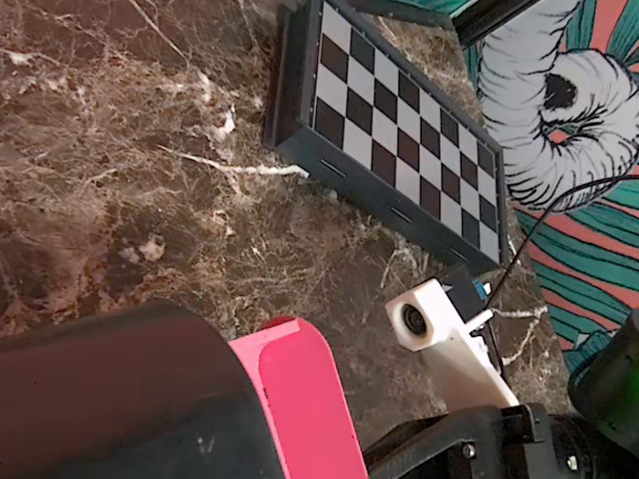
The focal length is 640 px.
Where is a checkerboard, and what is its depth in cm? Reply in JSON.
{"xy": [363, 122], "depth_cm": 46.5}
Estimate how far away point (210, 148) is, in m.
0.406
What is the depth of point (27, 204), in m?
0.314
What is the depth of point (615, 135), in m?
0.698
